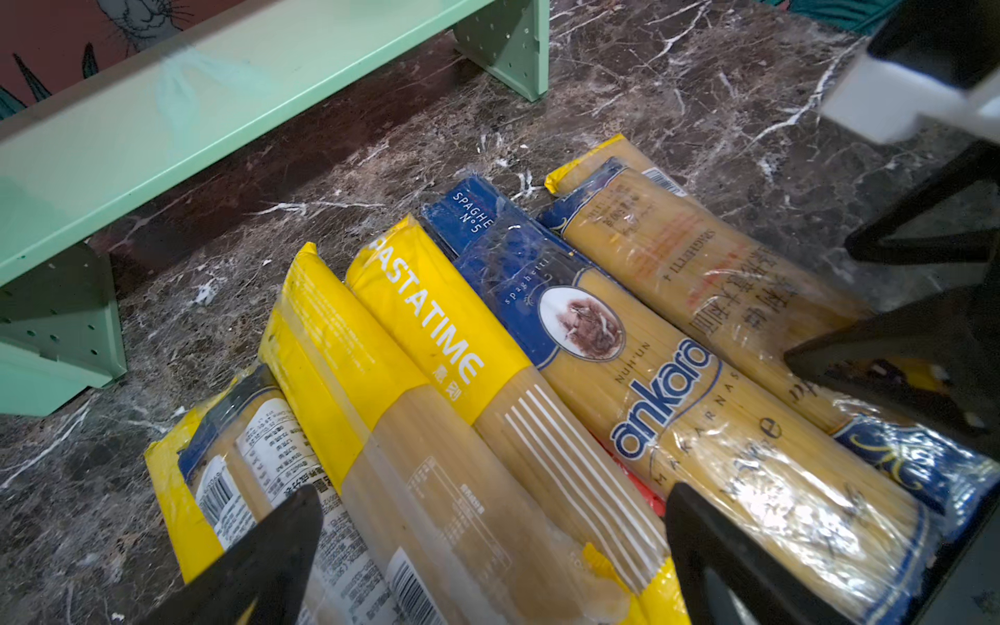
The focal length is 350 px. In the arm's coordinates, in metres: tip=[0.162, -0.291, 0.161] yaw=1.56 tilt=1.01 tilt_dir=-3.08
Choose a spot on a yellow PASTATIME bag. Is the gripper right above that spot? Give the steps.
Yellow PASTATIME bag: at (433, 335)
Spot straight below the gripper: (505, 512)
Offset right in the picture ≈ -0.042 m
Offset up in the picture ≈ 0.090 m
Picture right, in the arm's axes = (cos(yaw), sin(yaw)) = (cos(1.56), sin(1.56)) = (0.011, 1.000)
Picture up, in the arm's axes = (-sin(yaw), cos(yaw)) = (-1.000, 0.011)
Move = offset right × picture right + offset up × picture up = -0.042 × (0.011, 1.000) + 0.090 × (-1.000, 0.011) = (-0.090, -0.041) m
Target = tip + move = (0.162, -0.291) + (-0.090, -0.041) = (0.072, -0.332) m
Distance to move = √((-0.090)² + (-0.041)²) = 0.099 m
Lined up (within 0.02 m)? 0.099 ≥ 0.02, so no
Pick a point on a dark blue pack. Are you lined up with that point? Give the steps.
Dark blue pack: at (470, 216)
Spot straight below the gripper: (505, 512)
Offset right in the picture ≈ -0.025 m
Offset up in the picture ≈ 0.205 m
Picture right, in the arm's axes = (cos(yaw), sin(yaw)) = (cos(1.56), sin(1.56)) = (0.011, 1.000)
Picture up, in the arm's axes = (-sin(yaw), cos(yaw)) = (-1.000, 0.011)
Move = offset right × picture right + offset up × picture up = -0.025 × (0.011, 1.000) + 0.205 × (-1.000, 0.011) = (-0.205, -0.023) m
Target = tip + move = (0.162, -0.291) + (-0.205, -0.023) = (-0.043, -0.314) m
Distance to move = √((-0.205)² + (-0.023)²) = 0.206 m
Lined up (within 0.02 m)? 0.206 ≥ 0.02, so no
